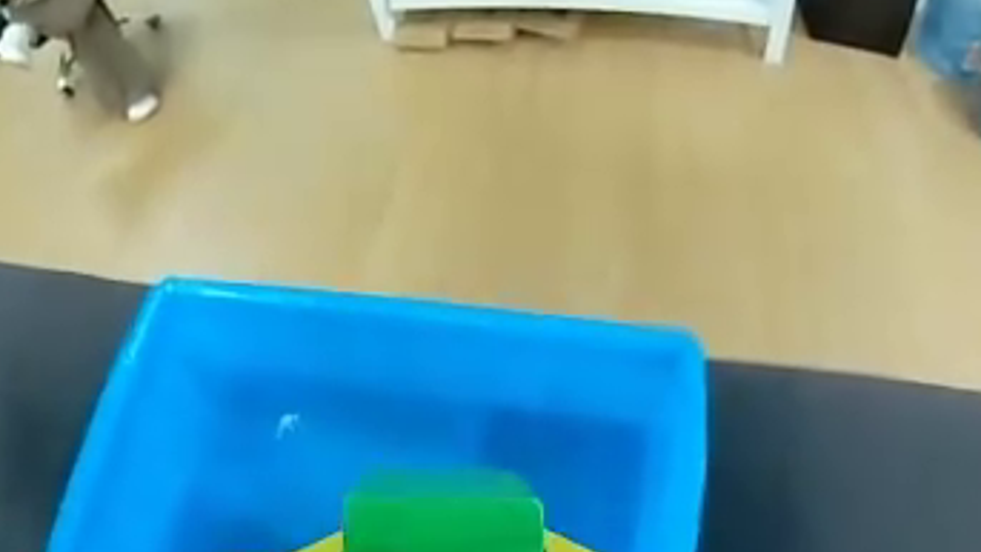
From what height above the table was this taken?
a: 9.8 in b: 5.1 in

a

